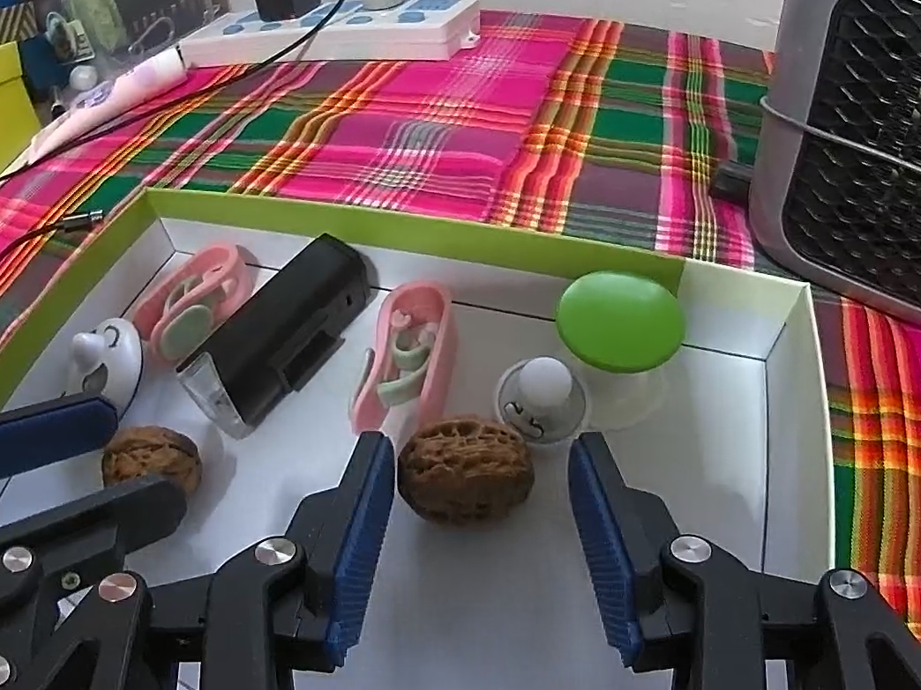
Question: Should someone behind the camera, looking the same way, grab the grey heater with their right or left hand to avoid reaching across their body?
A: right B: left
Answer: A

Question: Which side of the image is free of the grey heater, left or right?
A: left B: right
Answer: A

